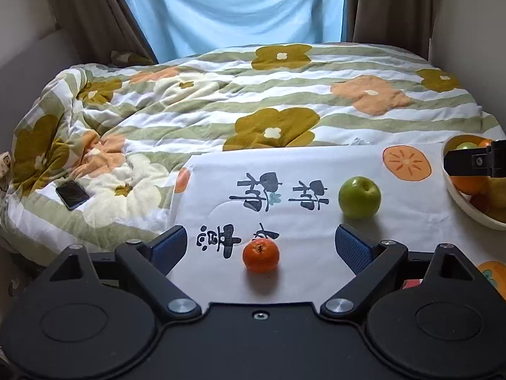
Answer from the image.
Excluding the object nearer the right edge of the view, which one remains, the green apple or the dark phone?

The dark phone.

If the camera image is displayed rotated a half-turn, which side, left or right, would the dark phone be on relative to the small orange mandarin located at [261, 255]?

Right.

Taking the top-left corner as the origin, which would have the maximum y pixel coordinate, the green apple or the small orange mandarin located at [261, 255]?

The small orange mandarin.

With fake shallow focus locked on the nearest part of the scene, which of the small orange mandarin located at [261, 255] or the dark phone would look softer?

The dark phone.

If the camera turned away from the green apple by mistake, from which edge of the view would the green apple leave, left or right?

Right.

If the arm drove the camera straight at either of the dark phone or the small orange mandarin located at [261, 255] at the same speed, which would leave more time to stop before impact?

The dark phone.

